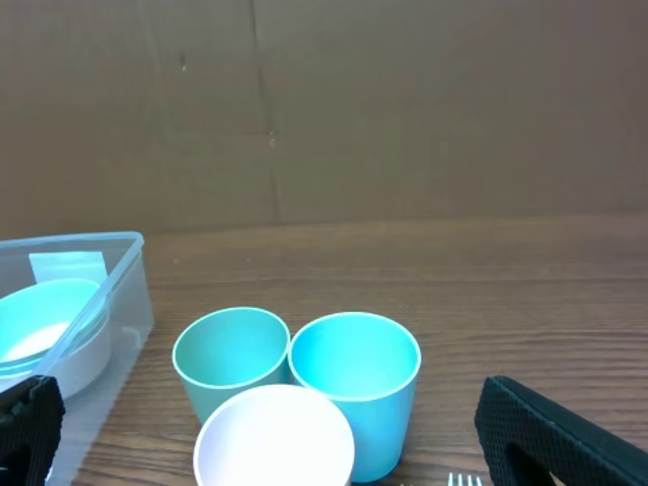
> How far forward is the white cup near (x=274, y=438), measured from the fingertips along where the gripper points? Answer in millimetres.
Something like 90 mm.
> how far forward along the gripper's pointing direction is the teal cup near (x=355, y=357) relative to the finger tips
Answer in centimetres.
Approx. 16.5 cm.
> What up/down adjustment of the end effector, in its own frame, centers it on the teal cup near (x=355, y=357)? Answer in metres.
You'd move 0.123 m down.
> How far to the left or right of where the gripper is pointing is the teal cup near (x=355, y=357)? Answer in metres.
Close to 0.061 m right.
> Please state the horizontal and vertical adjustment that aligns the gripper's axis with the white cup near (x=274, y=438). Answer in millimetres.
Go 5 mm right and 113 mm down.
